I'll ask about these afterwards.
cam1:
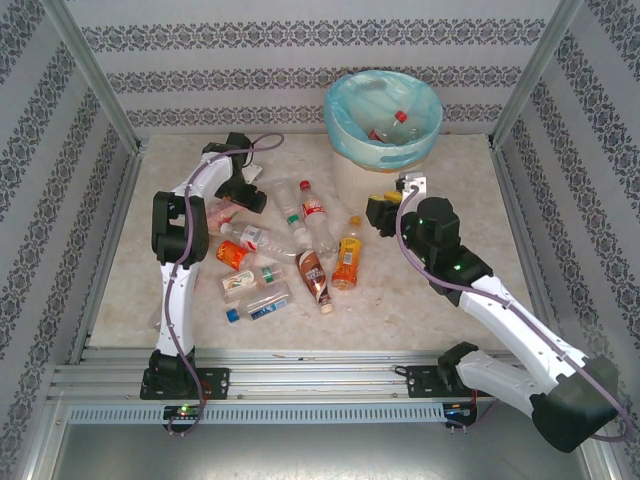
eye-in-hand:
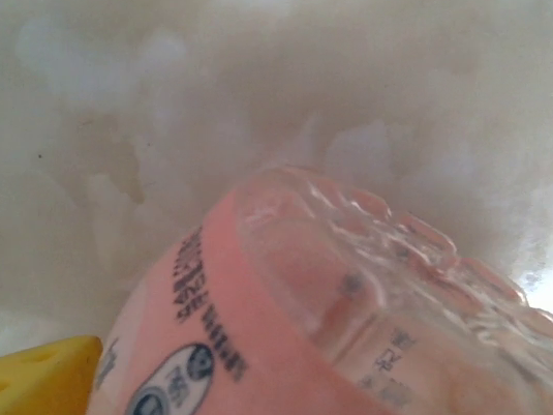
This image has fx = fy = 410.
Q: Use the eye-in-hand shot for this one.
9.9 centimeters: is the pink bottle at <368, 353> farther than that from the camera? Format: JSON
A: {"result": false}
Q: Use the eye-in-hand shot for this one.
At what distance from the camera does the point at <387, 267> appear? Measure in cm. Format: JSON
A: {"result_cm": 7.4}
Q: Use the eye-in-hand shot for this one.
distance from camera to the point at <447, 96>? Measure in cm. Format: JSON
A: {"result_cm": 8.0}
